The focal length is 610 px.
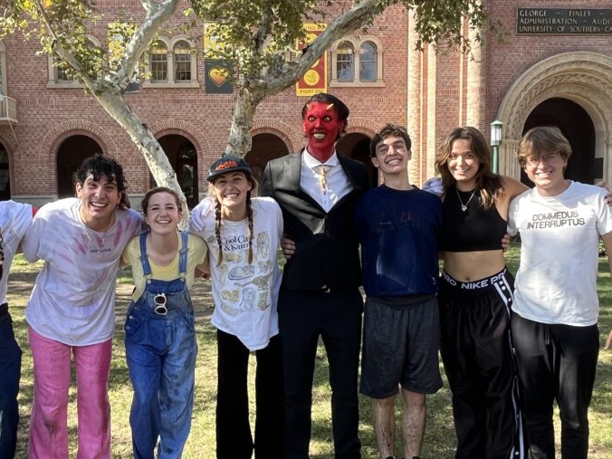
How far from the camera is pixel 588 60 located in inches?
798

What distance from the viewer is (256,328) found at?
3.10 m

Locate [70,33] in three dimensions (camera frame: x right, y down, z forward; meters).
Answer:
(-3.75, -3.11, 9.63)

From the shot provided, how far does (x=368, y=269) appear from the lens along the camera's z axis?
3.20 metres

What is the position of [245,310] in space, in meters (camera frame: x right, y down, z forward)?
(-0.31, 0.42, 3.12)

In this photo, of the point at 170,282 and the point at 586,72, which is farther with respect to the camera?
the point at 586,72

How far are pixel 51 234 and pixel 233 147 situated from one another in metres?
6.76

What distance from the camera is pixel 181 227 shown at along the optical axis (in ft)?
10.8

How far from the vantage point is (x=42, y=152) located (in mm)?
21510

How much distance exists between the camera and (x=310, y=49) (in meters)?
9.76

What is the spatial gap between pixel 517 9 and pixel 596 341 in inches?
758

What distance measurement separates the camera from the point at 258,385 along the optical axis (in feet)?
10.5

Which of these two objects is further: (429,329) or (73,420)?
(73,420)

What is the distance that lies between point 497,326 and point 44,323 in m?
2.33

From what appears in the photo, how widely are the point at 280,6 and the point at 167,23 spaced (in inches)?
533

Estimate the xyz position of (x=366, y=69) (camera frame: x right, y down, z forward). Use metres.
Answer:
(2.16, -5.80, 22.61)

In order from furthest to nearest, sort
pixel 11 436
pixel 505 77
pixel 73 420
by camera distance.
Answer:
pixel 505 77 > pixel 73 420 > pixel 11 436

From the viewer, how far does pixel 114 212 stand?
3148 mm

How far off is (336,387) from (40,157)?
2098 cm

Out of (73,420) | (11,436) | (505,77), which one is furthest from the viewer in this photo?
(505,77)

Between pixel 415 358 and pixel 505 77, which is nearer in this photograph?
pixel 415 358

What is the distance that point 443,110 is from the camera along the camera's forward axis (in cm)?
1977

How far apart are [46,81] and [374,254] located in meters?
21.3
